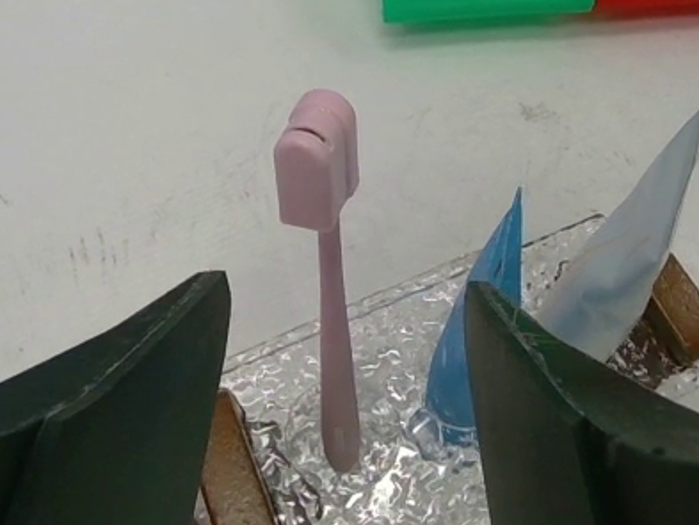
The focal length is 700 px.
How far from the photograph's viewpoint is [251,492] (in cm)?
23.3

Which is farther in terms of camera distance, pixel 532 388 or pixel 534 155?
pixel 534 155

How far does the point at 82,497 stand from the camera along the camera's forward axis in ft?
0.26

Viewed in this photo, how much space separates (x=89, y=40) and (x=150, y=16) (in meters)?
0.04

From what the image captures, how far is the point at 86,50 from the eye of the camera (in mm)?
414

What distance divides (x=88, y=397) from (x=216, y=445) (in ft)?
0.53

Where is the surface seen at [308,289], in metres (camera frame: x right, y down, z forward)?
(-0.020, 0.013, 0.349)

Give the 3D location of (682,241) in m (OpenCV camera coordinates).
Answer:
(0.170, -0.011, 0.353)

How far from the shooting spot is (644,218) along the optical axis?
165 millimetres

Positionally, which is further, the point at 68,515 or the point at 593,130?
the point at 593,130

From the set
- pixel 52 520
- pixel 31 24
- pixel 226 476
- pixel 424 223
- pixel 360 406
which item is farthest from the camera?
pixel 31 24

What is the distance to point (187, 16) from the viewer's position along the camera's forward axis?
42.2 cm

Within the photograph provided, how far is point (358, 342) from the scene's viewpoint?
1.098ft

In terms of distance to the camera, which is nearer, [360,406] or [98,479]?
[98,479]

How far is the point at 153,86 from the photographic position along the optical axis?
1.318 feet

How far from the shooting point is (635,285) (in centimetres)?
16.8

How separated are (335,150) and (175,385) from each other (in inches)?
2.77

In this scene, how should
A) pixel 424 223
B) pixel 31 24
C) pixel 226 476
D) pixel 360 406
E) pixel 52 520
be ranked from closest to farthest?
pixel 52 520, pixel 226 476, pixel 360 406, pixel 424 223, pixel 31 24

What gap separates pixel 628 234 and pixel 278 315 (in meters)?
0.20

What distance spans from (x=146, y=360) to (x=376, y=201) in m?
0.27

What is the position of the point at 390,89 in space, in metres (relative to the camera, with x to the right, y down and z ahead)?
(0.024, -0.099, 0.395)

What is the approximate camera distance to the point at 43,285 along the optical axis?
353 mm

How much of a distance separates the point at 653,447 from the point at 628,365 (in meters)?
0.21
